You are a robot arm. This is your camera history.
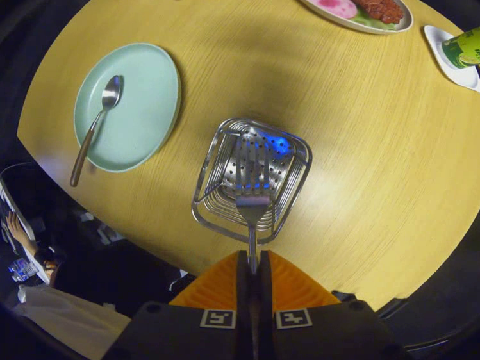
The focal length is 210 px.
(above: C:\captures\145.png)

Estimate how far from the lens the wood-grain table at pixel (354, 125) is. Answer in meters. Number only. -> 0.211
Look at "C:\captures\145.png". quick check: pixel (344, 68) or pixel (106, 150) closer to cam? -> pixel (344, 68)
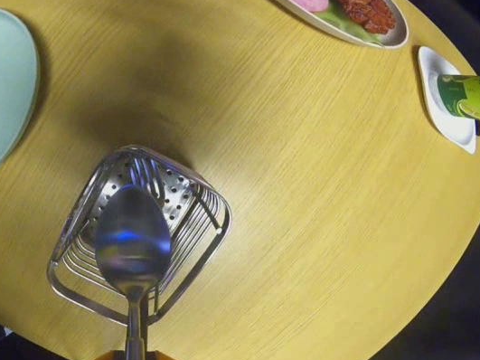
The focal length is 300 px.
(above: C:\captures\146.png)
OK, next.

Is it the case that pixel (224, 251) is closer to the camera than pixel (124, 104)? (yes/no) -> No
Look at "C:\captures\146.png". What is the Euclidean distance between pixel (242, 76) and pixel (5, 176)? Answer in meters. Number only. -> 0.220
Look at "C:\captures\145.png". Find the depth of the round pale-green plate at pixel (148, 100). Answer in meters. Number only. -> 0.247
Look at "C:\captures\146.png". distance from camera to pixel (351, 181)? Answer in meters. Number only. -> 0.269
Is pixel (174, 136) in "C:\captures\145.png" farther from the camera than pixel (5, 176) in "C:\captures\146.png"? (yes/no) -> Yes
